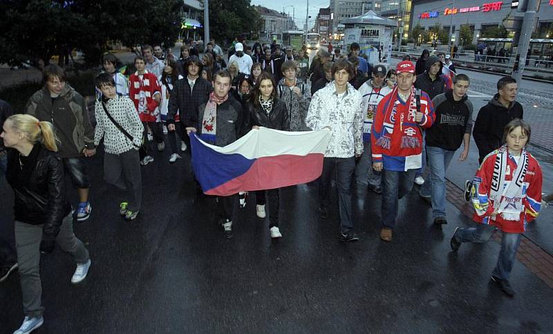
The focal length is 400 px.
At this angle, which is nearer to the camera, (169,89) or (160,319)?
(160,319)

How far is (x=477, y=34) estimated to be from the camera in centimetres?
7156

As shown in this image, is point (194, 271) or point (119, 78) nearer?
point (194, 271)

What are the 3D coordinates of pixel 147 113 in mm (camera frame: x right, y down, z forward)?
(-2514, -1051, 7793)

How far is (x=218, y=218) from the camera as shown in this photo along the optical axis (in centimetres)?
564

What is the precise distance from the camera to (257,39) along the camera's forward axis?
74250mm

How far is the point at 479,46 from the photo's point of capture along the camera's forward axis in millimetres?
45625

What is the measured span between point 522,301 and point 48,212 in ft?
14.7

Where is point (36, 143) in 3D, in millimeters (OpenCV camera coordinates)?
(-1959, -192, 3260)

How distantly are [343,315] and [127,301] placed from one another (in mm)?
2065

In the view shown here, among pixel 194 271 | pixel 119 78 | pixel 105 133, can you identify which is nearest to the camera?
pixel 194 271

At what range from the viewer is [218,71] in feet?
16.2

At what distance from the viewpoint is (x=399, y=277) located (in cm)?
432

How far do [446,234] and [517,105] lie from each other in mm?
1988

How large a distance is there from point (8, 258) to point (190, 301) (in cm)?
204

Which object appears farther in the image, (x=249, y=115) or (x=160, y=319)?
(x=249, y=115)

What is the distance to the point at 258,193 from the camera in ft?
18.3

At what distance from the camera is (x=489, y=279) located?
170 inches

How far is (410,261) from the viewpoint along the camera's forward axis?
464cm

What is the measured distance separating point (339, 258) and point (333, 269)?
0.27 m

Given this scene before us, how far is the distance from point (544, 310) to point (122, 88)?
7459 mm

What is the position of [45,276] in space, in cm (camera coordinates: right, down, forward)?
(-243, 115, 421)

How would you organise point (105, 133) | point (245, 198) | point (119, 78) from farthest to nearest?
point (119, 78), point (245, 198), point (105, 133)
